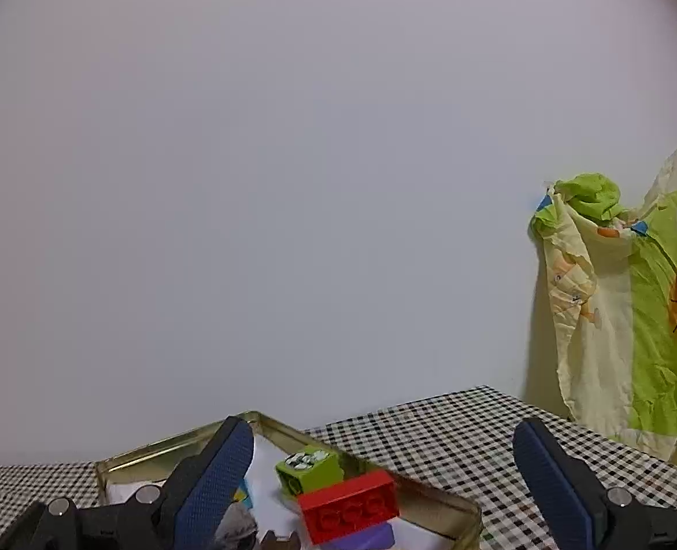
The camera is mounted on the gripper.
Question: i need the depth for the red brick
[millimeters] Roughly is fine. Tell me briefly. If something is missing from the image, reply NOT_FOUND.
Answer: The depth is 185mm.

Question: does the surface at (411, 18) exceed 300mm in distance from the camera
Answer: yes

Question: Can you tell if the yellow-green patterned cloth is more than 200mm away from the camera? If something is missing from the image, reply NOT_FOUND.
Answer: yes

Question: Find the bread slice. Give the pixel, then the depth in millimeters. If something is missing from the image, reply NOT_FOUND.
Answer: NOT_FOUND

